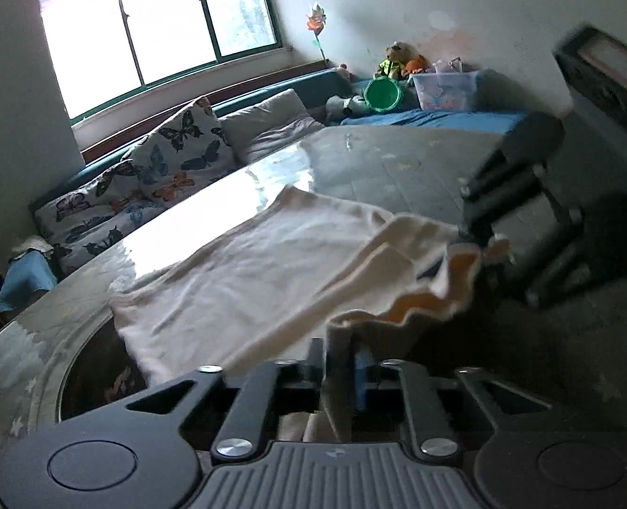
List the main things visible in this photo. Cloth, table, cushions, sofa, window, toys, plastic bin, pinwheel-like decoration, grippers
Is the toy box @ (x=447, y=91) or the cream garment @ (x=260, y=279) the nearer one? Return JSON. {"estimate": "cream garment"}
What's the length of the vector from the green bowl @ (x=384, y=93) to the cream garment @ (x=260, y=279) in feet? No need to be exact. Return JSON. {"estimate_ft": 7}
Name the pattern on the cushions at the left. Butterflies
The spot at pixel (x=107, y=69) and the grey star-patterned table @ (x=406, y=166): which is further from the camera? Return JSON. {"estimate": "spot at pixel (x=107, y=69)"}
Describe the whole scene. A cream cloth lies spread on a grey table, with a black gripper in the foreground pinching its near edge and another at the right by its far corner. Behind the table is a blue sofa with cushions beneath a bright window. Stuffed toys, a green round object and a translucent bin sit in the far corner.
